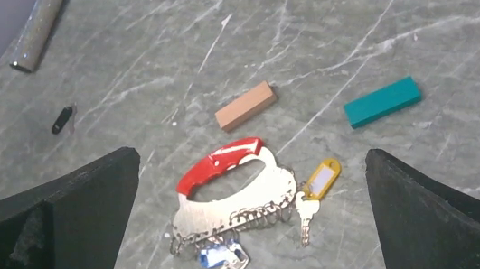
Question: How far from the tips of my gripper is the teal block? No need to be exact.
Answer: 28 cm

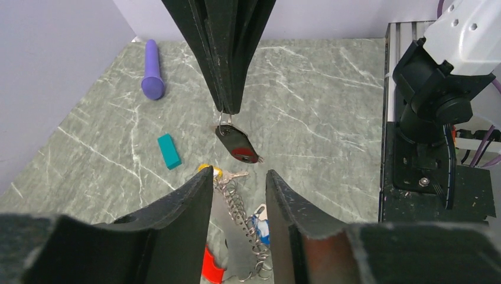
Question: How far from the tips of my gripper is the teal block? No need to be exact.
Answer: 37 cm

